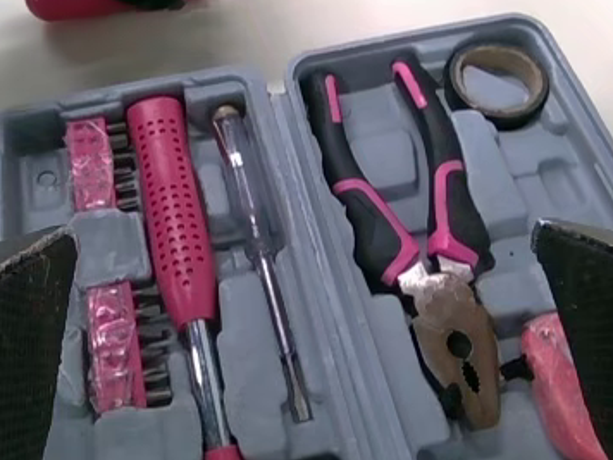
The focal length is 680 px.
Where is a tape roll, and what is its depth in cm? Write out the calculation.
Location: (493, 57)
Edges: (448, 61), (542, 103)
Size in pixels = sqrt((542 - 448)^2 + (103 - 61)^2) = 103 px
True size ≈ 4.3 cm
Depth = focal length * true size / size in pixels = 680 * 4.3 / 103 = 28.4 cm
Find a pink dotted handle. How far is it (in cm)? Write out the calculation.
Location: (174, 221)
Edges: (144, 216), (202, 206)
Size in pixels = sqrt((202 - 144)^2 + (216 - 206)^2) = 59 px
True size ≈ 2.3 cm
Depth = focal length * true size / size in pixels = 680 * 2.3 / 59 = 26.5 cm
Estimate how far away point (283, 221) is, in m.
0.25
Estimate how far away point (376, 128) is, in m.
0.28
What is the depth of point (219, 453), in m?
0.22
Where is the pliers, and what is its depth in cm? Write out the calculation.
Location: (450, 324)
Edges: (359, 263), (482, 224)
Size in pixels = sqrt((482 - 359)^2 + (263 - 224)^2) = 129 px
True size ≈ 4.8 cm
Depth = focal length * true size / size in pixels = 680 * 4.8 / 129 = 25.3 cm
